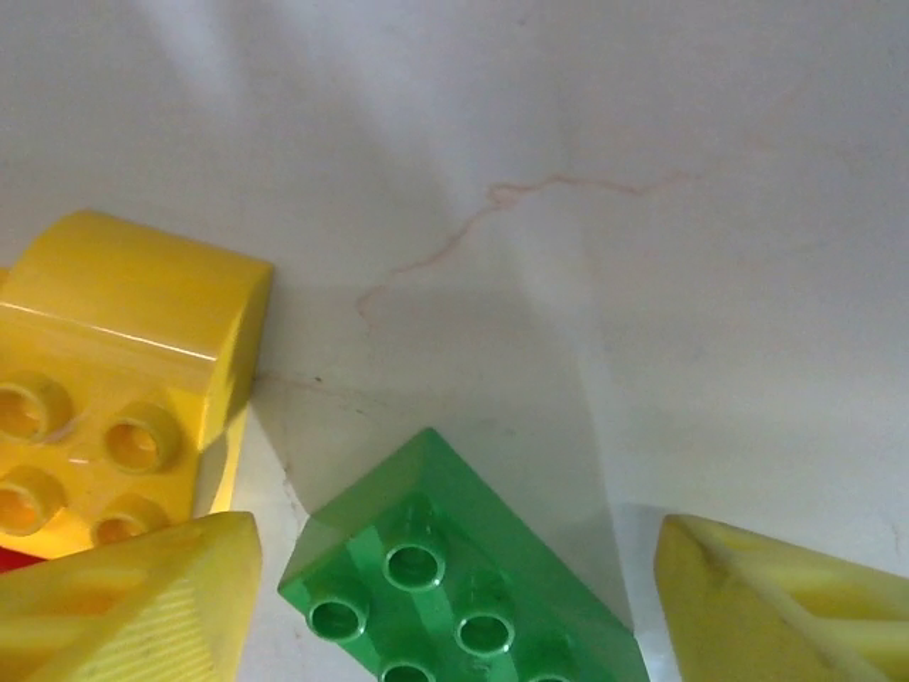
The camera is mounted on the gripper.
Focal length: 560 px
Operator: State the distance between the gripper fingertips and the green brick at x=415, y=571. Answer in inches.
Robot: 0.7 inches
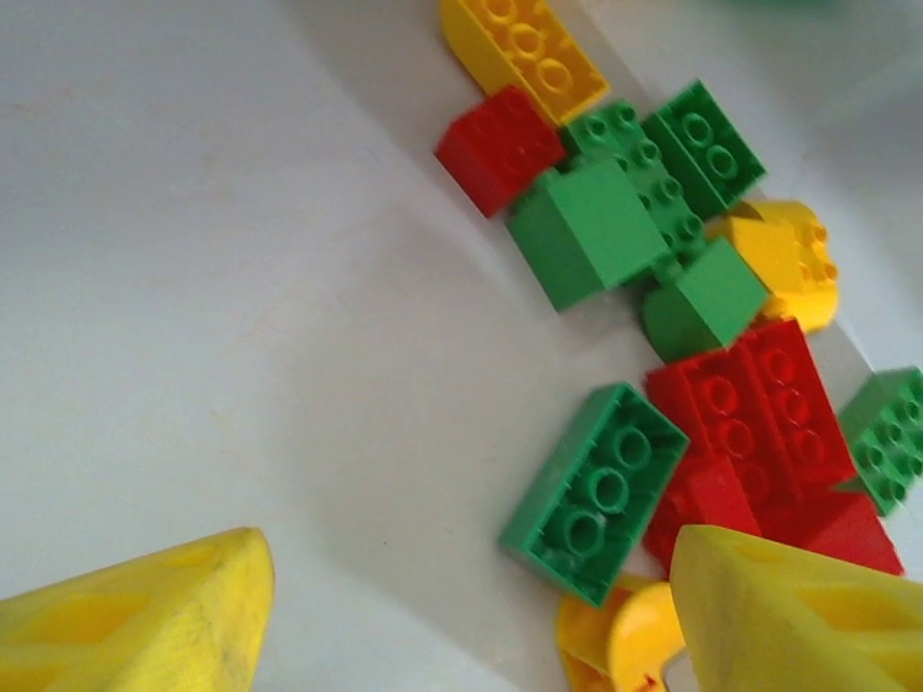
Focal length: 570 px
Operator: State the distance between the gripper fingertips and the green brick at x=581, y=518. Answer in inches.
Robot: 3.6 inches
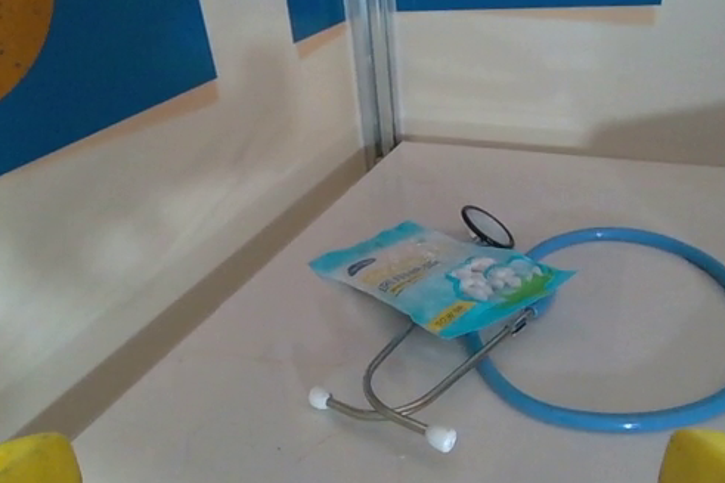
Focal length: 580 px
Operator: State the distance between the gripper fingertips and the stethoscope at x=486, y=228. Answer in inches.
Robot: 13.8 inches
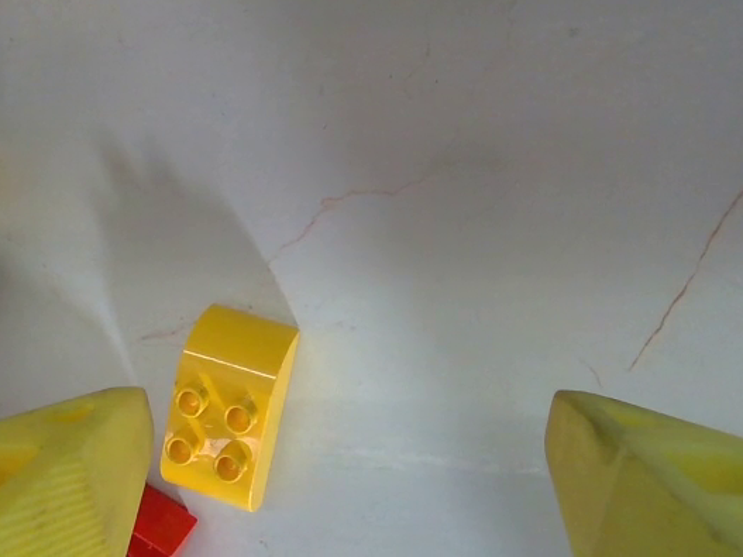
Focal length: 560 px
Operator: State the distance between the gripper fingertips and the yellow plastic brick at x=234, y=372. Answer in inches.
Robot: 3.2 inches
